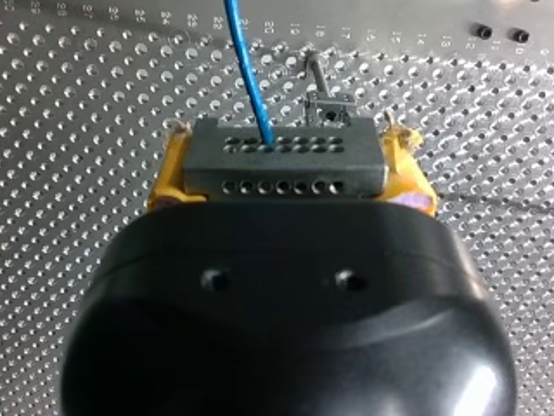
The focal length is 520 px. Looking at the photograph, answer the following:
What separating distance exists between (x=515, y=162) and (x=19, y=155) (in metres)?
0.443

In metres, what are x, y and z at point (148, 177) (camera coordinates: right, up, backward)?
(-0.118, 0.028, -0.472)

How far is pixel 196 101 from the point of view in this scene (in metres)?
0.438

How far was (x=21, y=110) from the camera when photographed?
44.0 cm

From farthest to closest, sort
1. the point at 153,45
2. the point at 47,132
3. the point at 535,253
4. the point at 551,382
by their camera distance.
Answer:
the point at 551,382 > the point at 535,253 > the point at 47,132 > the point at 153,45

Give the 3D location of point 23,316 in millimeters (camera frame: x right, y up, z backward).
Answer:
(-274, -117, -555)

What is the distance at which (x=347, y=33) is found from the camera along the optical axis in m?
0.413

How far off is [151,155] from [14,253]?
0.603ft

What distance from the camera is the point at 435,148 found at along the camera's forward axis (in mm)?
463

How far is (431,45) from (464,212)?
0.538ft

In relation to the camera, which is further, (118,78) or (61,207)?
(61,207)

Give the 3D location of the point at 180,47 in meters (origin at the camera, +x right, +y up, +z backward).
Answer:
(-0.077, 0.128, -0.415)

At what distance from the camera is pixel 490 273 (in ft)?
1.753

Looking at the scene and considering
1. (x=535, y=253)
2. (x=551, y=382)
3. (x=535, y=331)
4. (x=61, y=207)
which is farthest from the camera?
(x=551, y=382)

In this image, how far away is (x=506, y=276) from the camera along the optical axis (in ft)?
1.764

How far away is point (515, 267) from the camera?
1.743ft

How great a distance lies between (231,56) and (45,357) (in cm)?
40.6

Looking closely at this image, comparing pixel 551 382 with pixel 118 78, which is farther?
pixel 551 382

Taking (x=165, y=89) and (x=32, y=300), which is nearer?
(x=165, y=89)

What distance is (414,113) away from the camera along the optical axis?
44.7 centimetres

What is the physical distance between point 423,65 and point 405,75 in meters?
0.015

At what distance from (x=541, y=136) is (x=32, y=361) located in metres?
0.578

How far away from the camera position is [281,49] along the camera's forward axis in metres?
0.420
